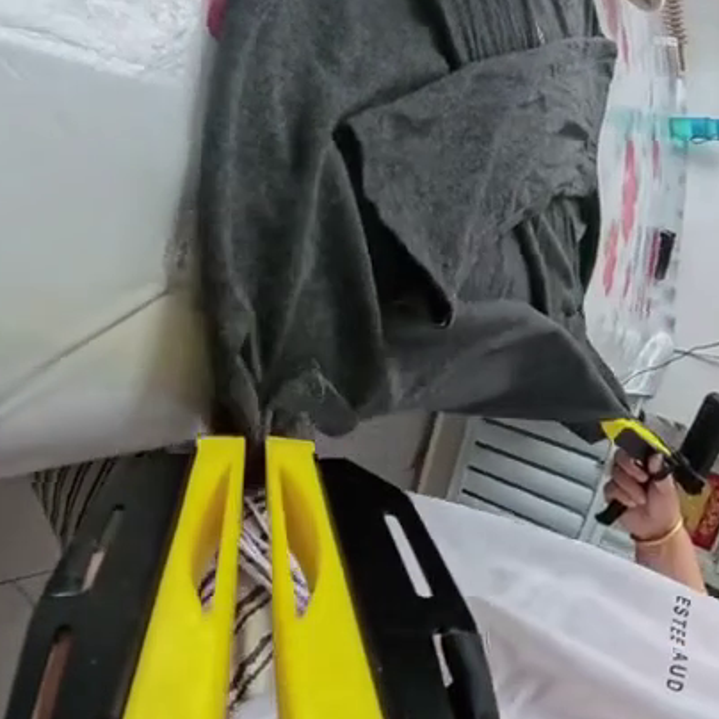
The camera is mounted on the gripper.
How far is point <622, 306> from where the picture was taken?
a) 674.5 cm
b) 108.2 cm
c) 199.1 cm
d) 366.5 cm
b
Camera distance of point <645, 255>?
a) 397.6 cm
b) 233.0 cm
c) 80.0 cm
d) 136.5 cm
d
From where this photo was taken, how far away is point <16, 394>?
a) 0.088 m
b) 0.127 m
b
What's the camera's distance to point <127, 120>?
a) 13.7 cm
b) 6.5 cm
a
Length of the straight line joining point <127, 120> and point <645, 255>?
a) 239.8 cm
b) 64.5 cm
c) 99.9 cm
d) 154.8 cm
d
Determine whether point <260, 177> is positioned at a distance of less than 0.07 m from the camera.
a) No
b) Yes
a
